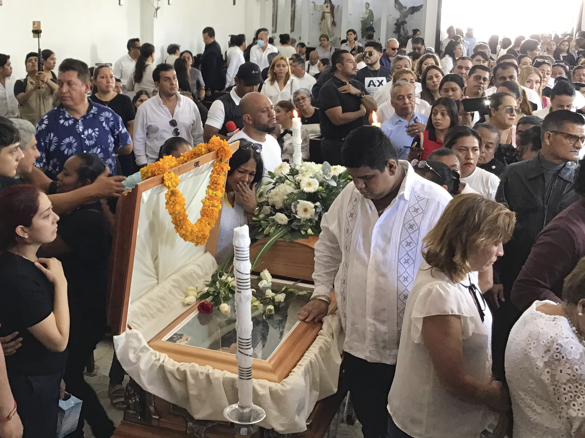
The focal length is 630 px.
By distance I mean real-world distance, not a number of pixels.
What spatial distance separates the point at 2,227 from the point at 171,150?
1.53m

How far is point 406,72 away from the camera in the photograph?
18.7ft

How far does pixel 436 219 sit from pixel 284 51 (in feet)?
34.5

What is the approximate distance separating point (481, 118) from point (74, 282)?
3475mm

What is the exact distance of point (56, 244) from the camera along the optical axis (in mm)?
2871

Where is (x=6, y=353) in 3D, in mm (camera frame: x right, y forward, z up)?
(-981, 2172, -462)

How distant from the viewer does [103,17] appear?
1019cm

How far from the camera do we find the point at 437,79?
5739 mm

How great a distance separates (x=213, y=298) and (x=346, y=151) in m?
0.94

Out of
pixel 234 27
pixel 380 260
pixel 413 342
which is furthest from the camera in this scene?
pixel 234 27

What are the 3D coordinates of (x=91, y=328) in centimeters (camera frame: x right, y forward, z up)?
(-97, 304, -53)

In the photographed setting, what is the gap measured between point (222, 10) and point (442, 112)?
11685 mm

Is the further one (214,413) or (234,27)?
(234,27)

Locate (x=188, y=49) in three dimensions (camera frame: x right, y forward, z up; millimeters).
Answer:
(-2236, 13554, 3636)

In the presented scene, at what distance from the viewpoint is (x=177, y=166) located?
8.26 ft

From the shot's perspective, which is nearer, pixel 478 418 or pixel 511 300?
pixel 478 418

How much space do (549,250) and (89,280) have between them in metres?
2.01

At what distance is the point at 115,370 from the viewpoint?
11.2 feet

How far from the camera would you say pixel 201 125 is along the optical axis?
549 cm

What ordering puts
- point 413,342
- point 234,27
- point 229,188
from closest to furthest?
1. point 413,342
2. point 229,188
3. point 234,27

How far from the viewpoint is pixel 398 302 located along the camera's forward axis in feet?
7.81

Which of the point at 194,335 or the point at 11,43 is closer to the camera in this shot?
the point at 194,335

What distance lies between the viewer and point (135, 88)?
812cm
